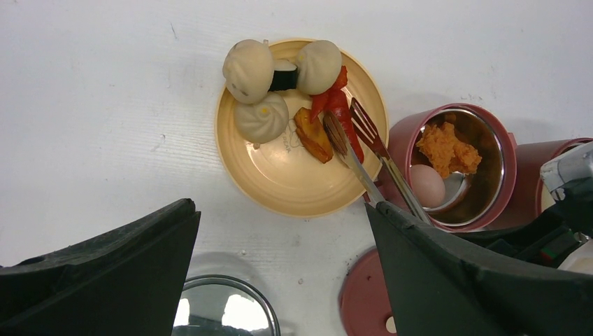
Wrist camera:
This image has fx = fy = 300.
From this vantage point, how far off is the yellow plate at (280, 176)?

35.3 centimeters

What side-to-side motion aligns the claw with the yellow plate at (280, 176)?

Left 1.4 centimeters

